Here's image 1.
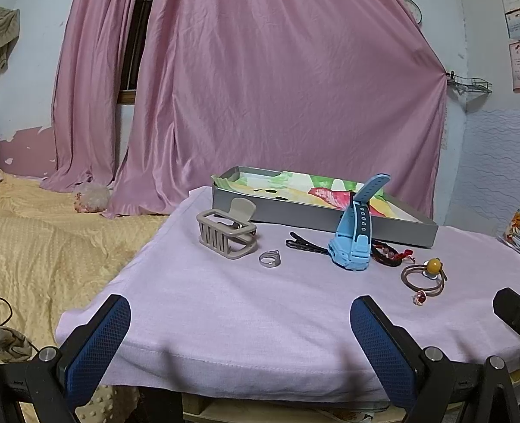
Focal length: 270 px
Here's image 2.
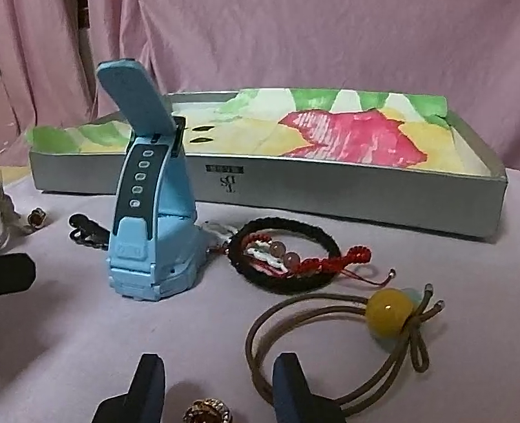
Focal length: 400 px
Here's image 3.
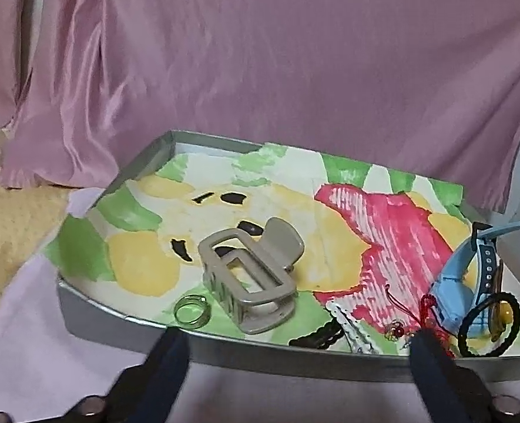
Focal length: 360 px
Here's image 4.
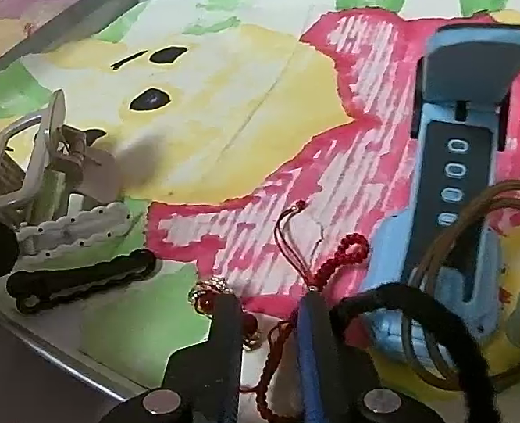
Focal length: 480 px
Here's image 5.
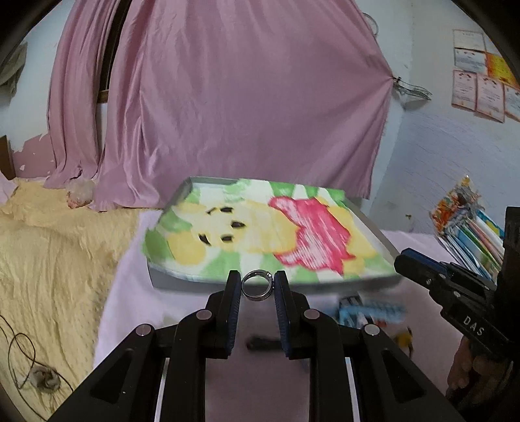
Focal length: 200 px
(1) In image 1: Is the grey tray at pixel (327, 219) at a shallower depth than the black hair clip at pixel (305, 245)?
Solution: Nope
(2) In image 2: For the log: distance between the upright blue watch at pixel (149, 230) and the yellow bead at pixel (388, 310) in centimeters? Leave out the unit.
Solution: 9.7
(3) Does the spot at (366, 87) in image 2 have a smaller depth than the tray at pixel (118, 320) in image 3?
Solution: Nope
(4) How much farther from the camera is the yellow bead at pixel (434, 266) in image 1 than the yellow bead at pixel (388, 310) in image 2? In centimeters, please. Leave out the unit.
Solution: 12.5
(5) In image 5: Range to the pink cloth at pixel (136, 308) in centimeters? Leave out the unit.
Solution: 16.2
